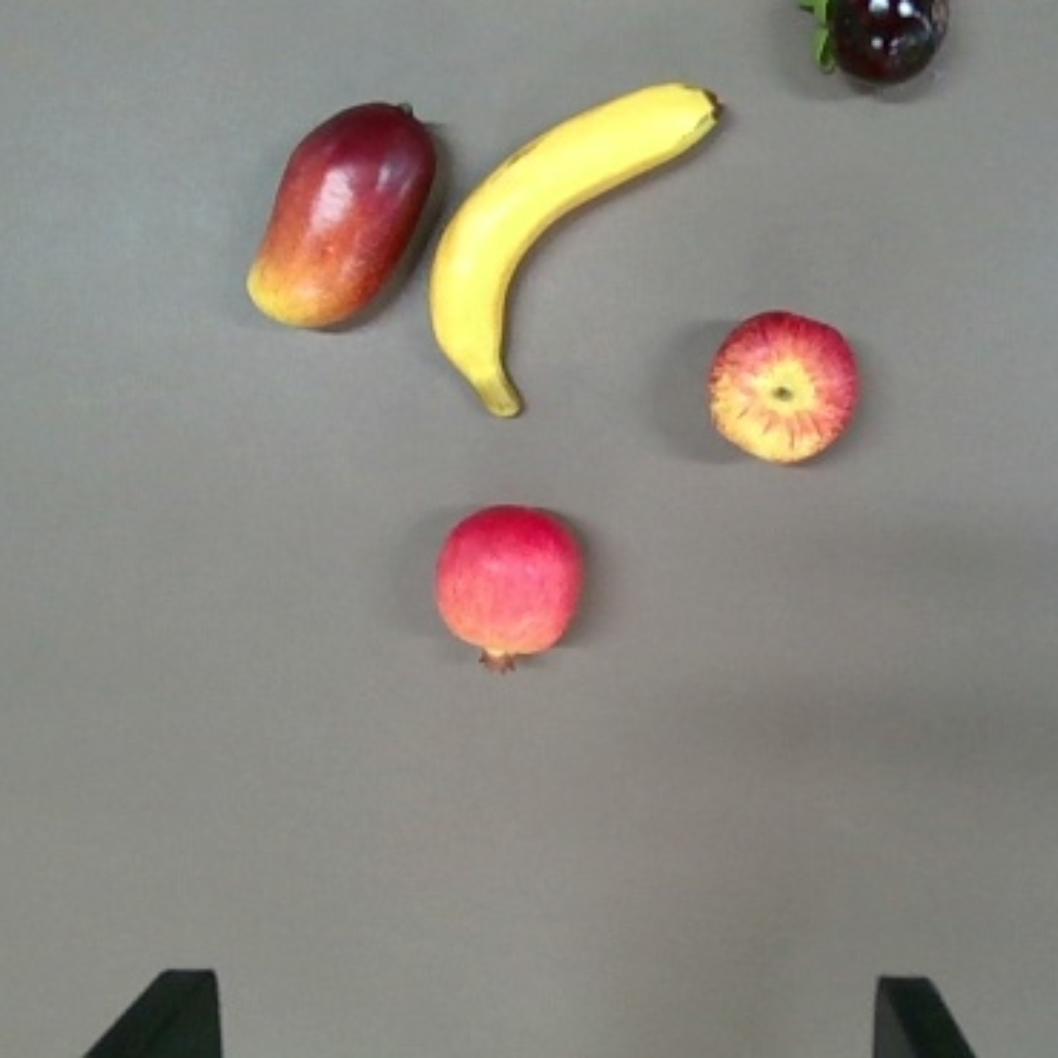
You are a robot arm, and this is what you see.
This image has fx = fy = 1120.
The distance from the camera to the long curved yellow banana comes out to 21.7 inches.
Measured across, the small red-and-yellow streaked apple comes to 2.9 inches.
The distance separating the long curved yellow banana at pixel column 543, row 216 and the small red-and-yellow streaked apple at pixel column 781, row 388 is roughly 5.8 inches.
